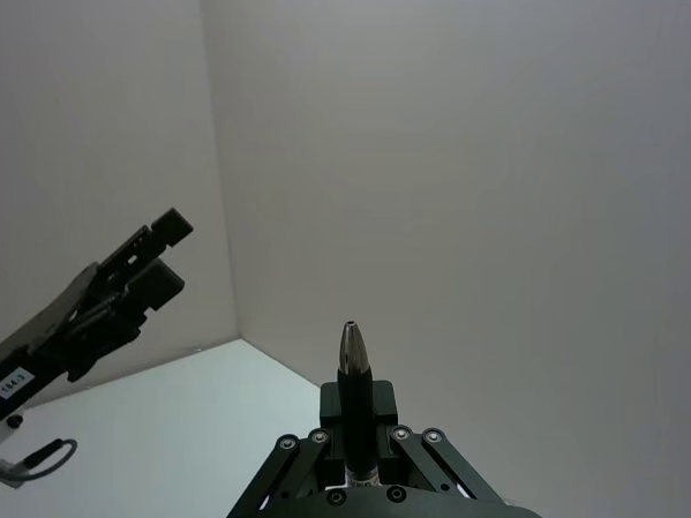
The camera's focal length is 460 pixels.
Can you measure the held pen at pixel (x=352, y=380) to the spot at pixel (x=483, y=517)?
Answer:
approx. 6cm
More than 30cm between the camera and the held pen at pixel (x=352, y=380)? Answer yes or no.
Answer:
no
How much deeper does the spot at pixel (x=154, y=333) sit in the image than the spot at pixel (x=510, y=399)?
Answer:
approx. 41cm
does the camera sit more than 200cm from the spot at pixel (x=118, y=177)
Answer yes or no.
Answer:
no
